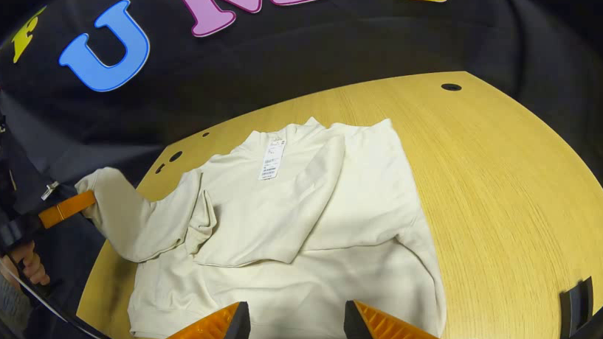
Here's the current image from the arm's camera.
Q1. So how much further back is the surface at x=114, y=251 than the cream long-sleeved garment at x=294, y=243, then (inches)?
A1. It's 5.1 inches deeper.

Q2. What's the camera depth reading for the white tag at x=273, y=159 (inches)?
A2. Looks like 17.3 inches.

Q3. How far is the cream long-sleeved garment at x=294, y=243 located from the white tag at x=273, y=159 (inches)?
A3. About 8.7 inches apart.

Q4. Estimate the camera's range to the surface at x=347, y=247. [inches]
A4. Somewhere near 9.7 inches.

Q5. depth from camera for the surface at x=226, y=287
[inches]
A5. 9.4 inches.

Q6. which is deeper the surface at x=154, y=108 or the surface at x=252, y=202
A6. the surface at x=154, y=108

